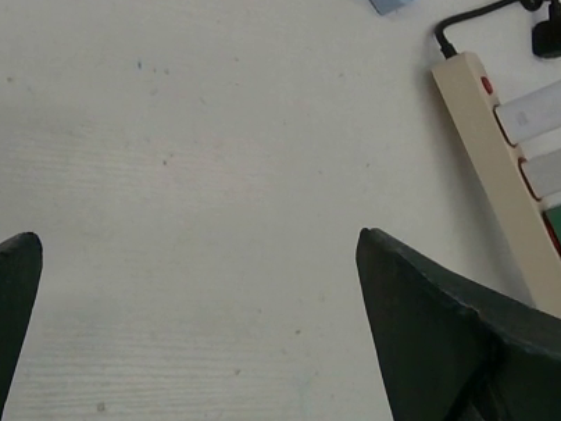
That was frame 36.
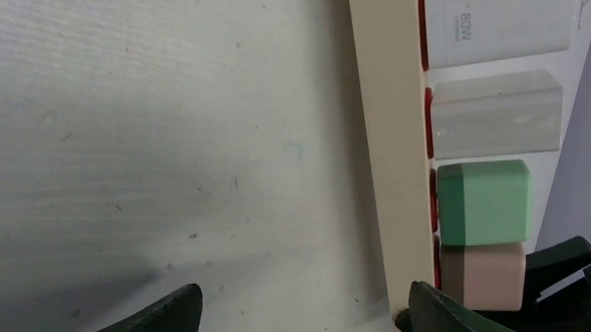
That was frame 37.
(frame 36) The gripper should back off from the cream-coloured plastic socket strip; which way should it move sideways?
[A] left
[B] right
[A]
